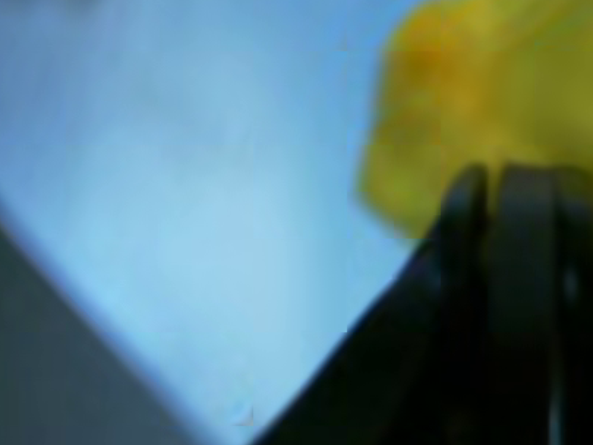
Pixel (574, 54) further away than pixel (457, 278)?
yes
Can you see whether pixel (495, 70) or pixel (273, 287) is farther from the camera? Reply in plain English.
pixel (273, 287)
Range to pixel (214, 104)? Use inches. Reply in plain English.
9.2 inches, roughly.
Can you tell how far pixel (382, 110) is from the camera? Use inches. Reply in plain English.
The camera is 7.9 inches from pixel (382, 110).
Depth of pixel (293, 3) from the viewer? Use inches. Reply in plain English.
That's 8.5 inches.
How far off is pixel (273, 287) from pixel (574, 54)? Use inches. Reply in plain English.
About 4.1 inches, straight-line.
